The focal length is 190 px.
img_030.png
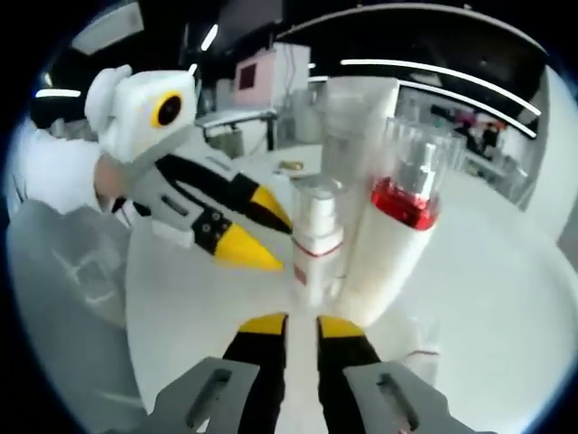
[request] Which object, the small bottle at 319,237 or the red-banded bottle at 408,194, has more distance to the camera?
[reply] small bottle
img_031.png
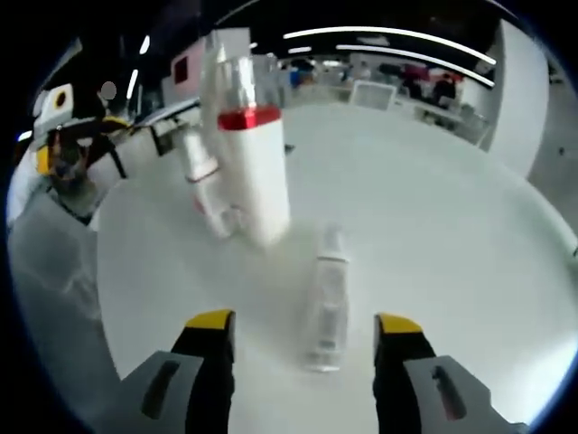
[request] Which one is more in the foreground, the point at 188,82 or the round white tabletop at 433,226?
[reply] round white tabletop at 433,226
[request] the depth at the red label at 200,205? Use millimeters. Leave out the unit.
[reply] 158
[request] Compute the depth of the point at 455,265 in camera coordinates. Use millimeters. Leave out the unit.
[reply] 161
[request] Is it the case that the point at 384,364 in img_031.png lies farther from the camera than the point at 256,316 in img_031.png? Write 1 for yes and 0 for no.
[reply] 0
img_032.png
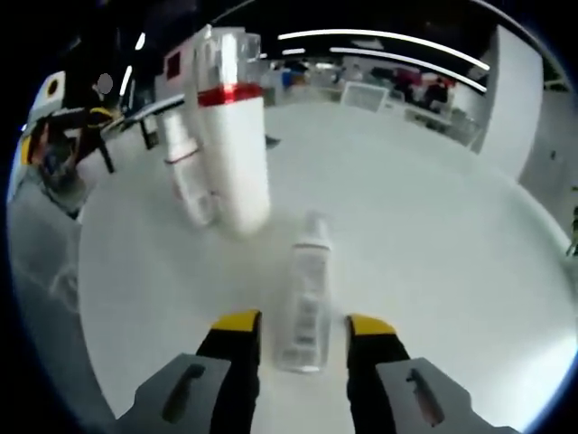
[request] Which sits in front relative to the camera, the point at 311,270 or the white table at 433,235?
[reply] point at 311,270
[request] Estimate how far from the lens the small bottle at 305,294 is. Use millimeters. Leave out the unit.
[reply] 106
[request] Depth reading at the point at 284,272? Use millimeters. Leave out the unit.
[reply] 148
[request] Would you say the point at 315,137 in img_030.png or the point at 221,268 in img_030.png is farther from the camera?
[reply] point at 315,137 in img_030.png
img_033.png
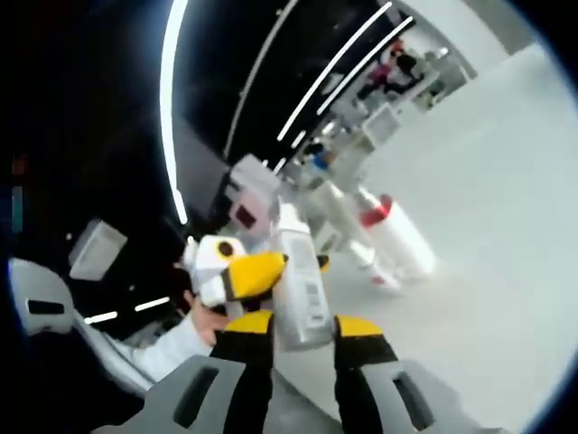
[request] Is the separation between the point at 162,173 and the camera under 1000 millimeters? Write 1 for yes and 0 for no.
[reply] 0
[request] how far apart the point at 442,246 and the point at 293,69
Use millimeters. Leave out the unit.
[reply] 3949
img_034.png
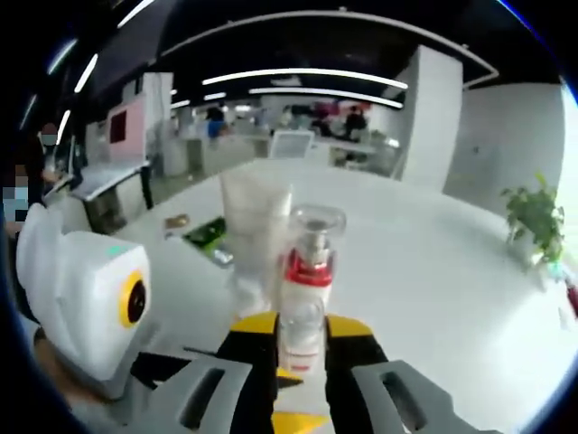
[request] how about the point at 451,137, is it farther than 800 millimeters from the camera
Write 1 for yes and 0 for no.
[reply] 1
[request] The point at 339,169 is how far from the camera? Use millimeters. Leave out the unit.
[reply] 977
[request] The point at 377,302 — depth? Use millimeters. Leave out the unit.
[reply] 265
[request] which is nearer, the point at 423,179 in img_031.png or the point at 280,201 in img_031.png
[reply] point at 280,201 in img_031.png
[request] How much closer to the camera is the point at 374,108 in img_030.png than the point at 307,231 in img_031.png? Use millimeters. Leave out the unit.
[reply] 118
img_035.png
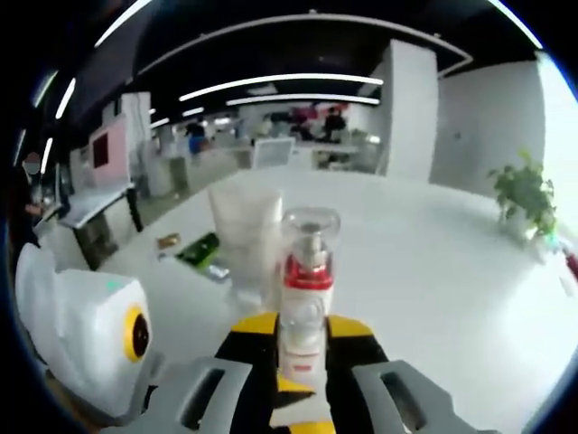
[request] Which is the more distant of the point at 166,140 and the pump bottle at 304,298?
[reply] point at 166,140
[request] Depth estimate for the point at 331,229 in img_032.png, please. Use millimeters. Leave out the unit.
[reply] 185
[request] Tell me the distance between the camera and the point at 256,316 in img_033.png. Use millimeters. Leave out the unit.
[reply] 97
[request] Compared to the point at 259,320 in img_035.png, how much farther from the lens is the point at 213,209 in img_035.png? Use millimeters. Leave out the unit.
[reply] 44
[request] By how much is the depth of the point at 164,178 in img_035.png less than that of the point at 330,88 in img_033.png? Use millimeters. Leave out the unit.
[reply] 679
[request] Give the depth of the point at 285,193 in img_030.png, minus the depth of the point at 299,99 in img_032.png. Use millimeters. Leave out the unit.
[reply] -1971
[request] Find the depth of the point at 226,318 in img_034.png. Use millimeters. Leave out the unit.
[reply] 221
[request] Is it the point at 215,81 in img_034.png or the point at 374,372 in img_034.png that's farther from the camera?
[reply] point at 215,81 in img_034.png
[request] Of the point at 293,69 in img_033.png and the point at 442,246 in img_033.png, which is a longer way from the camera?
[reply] point at 293,69 in img_033.png
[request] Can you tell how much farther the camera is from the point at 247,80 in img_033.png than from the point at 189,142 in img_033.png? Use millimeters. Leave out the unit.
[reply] 1586
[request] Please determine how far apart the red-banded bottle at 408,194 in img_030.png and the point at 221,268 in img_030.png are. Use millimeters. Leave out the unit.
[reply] 201
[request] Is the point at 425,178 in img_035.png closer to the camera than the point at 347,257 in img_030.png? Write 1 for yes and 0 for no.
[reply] 0
